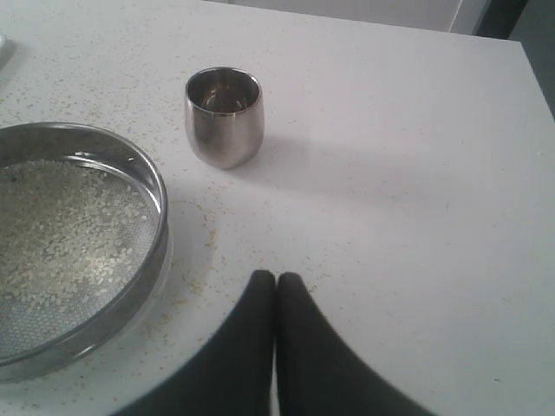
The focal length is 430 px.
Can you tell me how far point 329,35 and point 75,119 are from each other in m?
0.336

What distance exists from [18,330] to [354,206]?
0.925 ft

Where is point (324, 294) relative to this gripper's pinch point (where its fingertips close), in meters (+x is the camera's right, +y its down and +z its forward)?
(0.039, 0.051, 0.216)

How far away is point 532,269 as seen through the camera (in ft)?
1.185

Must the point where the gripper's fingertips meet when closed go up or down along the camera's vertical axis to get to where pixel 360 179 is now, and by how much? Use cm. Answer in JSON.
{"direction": "up", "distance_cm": 4.1}

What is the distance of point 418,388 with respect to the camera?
0.296 metres

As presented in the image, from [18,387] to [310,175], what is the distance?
28.2 cm

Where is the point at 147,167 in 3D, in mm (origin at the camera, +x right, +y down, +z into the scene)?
(-107, -18, 356)

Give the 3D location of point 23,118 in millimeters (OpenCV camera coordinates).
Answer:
(-259, -73, 443)

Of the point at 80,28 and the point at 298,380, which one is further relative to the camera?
the point at 80,28

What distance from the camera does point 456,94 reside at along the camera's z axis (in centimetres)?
50.9

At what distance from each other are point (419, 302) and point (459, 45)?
0.393m

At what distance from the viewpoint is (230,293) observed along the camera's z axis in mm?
333

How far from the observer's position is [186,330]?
0.313 m

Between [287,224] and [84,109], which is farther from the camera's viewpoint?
[84,109]

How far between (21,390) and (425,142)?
16.11 inches

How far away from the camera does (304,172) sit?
41.7cm

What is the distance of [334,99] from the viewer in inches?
19.34

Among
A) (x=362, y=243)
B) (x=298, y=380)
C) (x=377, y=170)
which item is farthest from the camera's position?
(x=377, y=170)

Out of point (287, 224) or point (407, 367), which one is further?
point (287, 224)

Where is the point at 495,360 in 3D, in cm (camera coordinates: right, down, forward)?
(15.8, 12.3, 31.1)

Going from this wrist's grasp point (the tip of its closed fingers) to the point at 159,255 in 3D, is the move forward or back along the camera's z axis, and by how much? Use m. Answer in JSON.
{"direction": "forward", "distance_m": 0.202}

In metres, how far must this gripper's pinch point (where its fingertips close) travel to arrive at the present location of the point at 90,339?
0.215

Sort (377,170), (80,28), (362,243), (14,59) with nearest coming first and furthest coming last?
(362,243)
(377,170)
(14,59)
(80,28)

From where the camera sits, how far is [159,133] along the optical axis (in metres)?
0.441

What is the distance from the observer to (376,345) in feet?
1.028

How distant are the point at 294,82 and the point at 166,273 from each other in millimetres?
277
